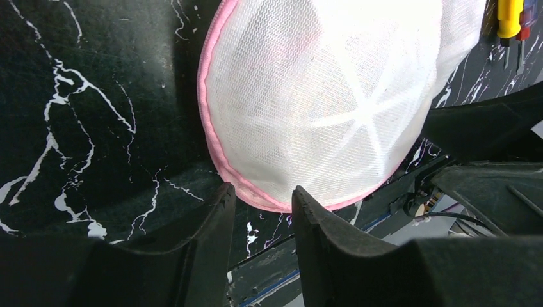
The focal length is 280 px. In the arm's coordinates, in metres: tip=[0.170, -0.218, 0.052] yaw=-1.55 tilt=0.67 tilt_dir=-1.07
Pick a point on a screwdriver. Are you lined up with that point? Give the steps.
Screwdriver: pixel (511, 30)
Where the gripper would land if lowered vertically: (252, 179)
Gap right in the image: about 0.328 m
Gap up in the image: about 0.050 m
Image right, in the arm's axes = (cos(yaw), sin(yaw)) = (cos(-1.55), sin(-1.55)) = (0.021, -1.000)
Image up, in the arm's axes = (-sin(yaw), cos(yaw)) = (1.000, 0.021)
Move = gap right * image right + gap up * image up = 0.328 * (0.021, -1.000) + 0.050 * (1.000, 0.021) = (0.057, -0.327) m
Goal = tip + move = (0.170, -0.218) + (0.057, -0.327) = (0.227, -0.545) m
Distance to move = sqrt(0.057^2 + (-0.327)^2) = 0.332 m
Lined up (within 0.02 m)? 0.332 >= 0.02, so no
